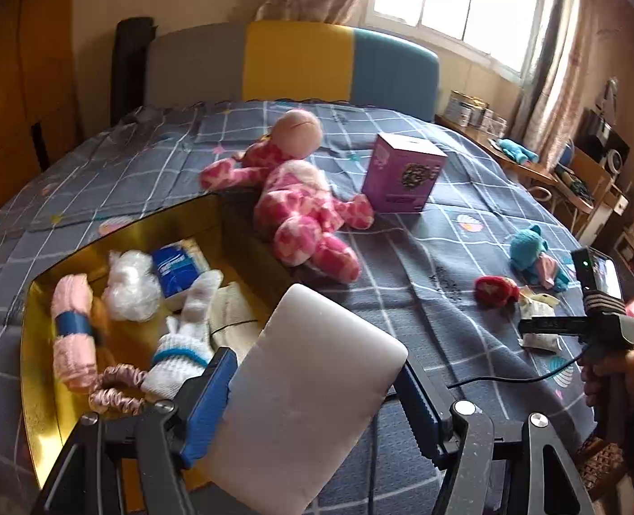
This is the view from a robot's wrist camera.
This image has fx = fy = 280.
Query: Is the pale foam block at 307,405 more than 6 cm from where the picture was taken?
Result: Yes
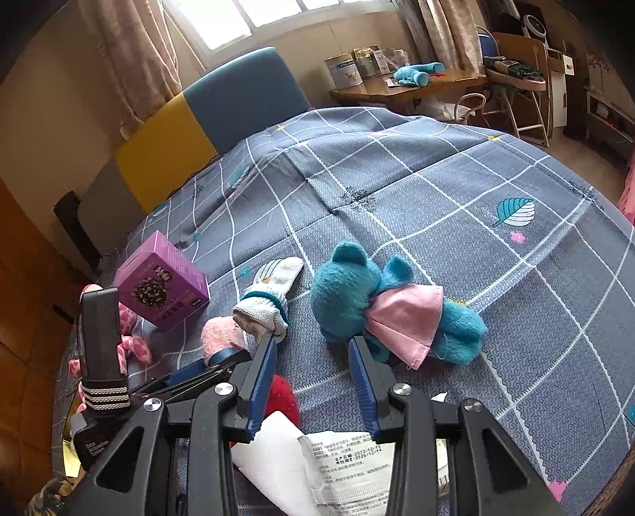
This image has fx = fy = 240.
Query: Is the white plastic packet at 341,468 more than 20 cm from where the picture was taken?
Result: No
